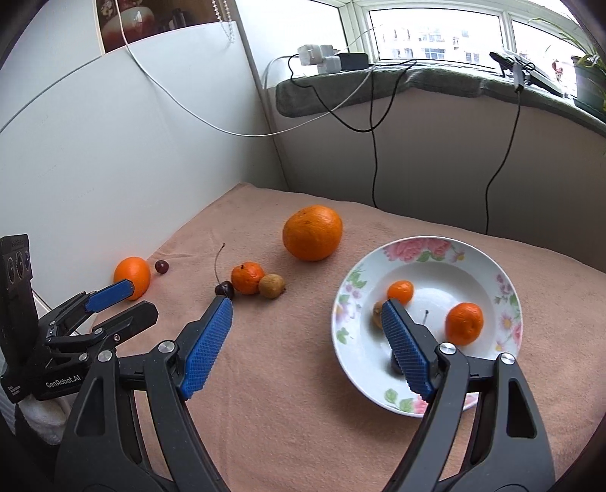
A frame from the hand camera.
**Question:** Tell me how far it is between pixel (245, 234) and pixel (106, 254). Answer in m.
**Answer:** The distance is about 0.258 meters.

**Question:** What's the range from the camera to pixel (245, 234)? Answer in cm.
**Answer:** About 35.9 centimeters.

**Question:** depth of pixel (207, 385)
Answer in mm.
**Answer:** I'd say 185 millimeters.

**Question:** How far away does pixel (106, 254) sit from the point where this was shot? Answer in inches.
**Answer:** The camera is 11.5 inches from pixel (106, 254).

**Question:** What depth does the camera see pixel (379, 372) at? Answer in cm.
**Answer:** Maybe 15.5 centimeters.

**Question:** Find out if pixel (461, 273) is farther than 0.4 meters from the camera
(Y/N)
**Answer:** N

